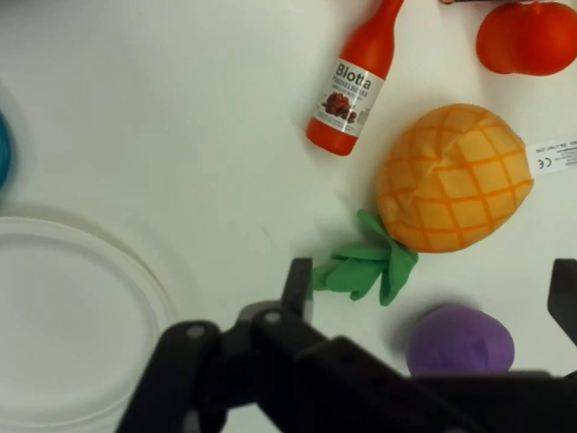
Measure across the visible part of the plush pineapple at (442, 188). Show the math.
Physical size ≈ 15.0 cm
Opposite edges: (340, 291), (506, 125)
Size in pixels = √((506 − 340)² + (291 − 125)²) = 235 px
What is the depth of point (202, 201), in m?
0.299
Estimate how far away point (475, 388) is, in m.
0.092
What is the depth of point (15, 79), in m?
0.248
